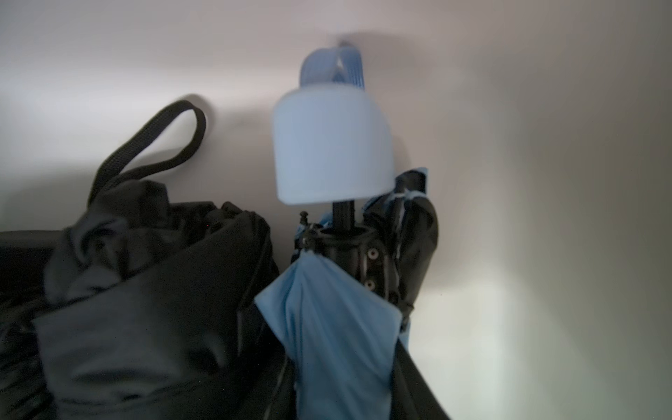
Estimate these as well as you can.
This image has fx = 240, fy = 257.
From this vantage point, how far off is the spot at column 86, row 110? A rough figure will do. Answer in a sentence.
The spot at column 86, row 110 lies at roughly 4in from the camera.
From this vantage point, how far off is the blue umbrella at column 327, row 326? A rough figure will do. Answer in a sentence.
The blue umbrella at column 327, row 326 lies at roughly 3in from the camera.
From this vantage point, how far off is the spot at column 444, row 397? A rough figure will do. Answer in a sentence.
The spot at column 444, row 397 lies at roughly 5in from the camera.
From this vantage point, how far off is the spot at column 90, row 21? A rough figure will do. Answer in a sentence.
The spot at column 90, row 21 lies at roughly 4in from the camera.
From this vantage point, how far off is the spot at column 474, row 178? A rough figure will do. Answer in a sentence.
The spot at column 474, row 178 lies at roughly 5in from the camera.
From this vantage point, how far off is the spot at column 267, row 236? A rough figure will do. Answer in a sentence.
The spot at column 267, row 236 lies at roughly 4in from the camera.
